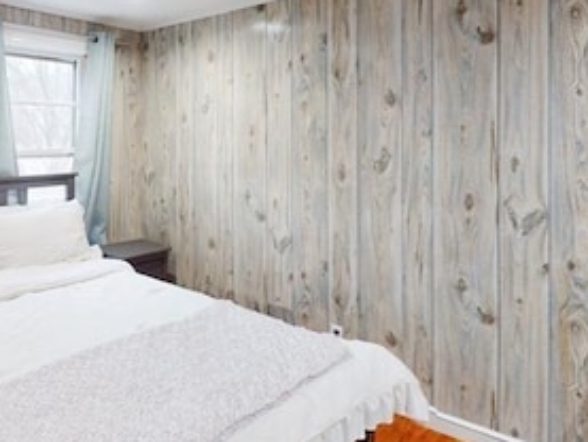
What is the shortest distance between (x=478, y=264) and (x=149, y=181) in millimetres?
2416

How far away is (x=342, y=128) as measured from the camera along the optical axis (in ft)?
10.5

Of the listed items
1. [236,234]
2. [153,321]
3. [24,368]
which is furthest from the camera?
[236,234]

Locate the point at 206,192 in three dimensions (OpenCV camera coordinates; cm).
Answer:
(-63, -20, 385)

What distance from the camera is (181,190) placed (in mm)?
3987

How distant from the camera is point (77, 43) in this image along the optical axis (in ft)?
11.7

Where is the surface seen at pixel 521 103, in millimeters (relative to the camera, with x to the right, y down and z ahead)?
(958, -522, 2688)

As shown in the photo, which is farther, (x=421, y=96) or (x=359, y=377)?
(x=421, y=96)

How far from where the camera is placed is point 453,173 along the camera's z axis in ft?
9.42

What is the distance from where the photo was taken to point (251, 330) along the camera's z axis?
2.24 meters

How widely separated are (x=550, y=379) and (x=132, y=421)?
1.95 metres

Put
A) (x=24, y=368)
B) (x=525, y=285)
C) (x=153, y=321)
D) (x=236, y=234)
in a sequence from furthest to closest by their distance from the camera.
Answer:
(x=236, y=234) > (x=525, y=285) > (x=153, y=321) > (x=24, y=368)

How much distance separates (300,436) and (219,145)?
2.38m

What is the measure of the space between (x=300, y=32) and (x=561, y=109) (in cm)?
143

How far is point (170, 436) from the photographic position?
1.44m

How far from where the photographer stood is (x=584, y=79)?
2.55m

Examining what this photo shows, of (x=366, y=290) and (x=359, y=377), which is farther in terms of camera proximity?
(x=366, y=290)

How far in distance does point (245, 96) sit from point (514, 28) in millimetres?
1556

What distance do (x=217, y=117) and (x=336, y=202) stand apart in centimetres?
106

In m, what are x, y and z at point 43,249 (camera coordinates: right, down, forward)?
(-1.40, 0.16, 2.92)

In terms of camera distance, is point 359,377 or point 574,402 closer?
point 359,377

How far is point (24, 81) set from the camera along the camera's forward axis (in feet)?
11.1

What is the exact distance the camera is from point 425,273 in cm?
299
